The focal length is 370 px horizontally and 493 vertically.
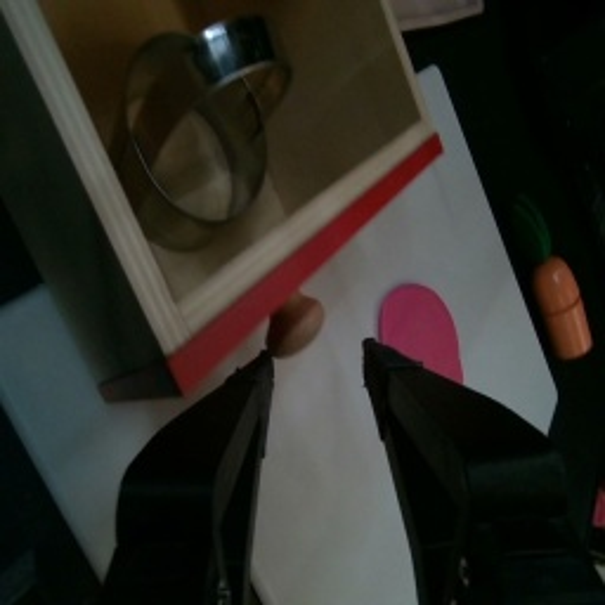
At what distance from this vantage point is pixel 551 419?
33.8cm

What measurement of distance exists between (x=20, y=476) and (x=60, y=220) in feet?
0.25

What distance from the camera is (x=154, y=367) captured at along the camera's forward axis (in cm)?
7.4

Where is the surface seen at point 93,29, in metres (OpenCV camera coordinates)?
(-0.087, -0.086, 0.150)

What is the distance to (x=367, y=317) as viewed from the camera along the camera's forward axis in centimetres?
22.0

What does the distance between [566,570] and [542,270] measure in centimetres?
33.4

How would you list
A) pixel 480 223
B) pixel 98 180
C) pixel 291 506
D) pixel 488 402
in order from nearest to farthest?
pixel 98 180
pixel 488 402
pixel 291 506
pixel 480 223

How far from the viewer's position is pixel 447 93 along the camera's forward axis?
1.048 feet

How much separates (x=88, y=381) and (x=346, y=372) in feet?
0.41

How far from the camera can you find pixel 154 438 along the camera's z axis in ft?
0.29

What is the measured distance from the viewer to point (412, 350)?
0.771 ft

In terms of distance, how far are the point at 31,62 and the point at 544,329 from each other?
0.41 meters

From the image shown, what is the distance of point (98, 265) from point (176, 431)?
3.4 centimetres

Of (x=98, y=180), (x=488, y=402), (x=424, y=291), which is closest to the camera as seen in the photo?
(x=98, y=180)

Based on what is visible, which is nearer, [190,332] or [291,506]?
[190,332]

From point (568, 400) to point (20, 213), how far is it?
44.2cm

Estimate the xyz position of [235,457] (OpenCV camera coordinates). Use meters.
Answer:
(-0.018, 0.029, 0.095)

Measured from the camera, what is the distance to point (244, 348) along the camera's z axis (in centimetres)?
17.5

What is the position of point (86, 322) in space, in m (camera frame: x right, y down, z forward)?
(-0.064, 0.003, 0.108)

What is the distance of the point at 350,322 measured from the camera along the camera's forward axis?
21.2cm

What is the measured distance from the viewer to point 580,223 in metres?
0.46

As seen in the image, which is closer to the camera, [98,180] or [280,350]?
[98,180]

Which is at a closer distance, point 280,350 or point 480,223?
point 280,350
